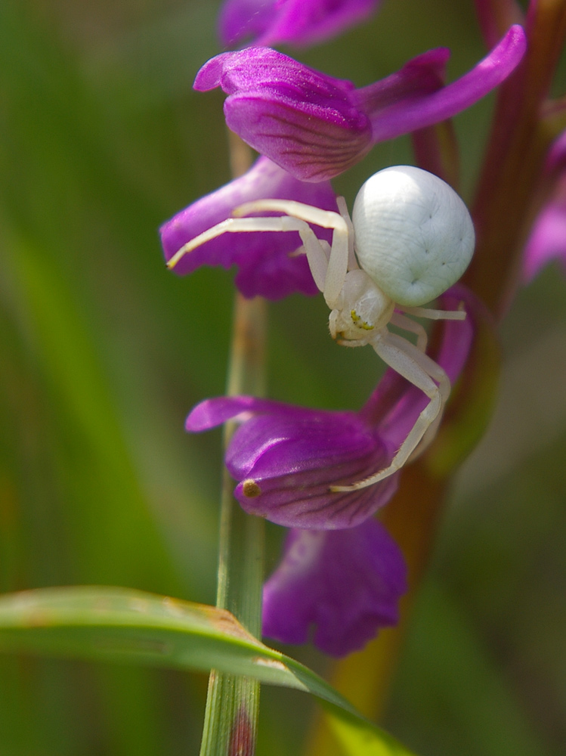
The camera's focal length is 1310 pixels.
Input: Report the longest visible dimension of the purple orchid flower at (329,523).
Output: approx. 21 mm
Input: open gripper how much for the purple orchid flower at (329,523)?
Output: approx. 11 mm
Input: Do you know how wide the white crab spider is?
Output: approx. 16 mm
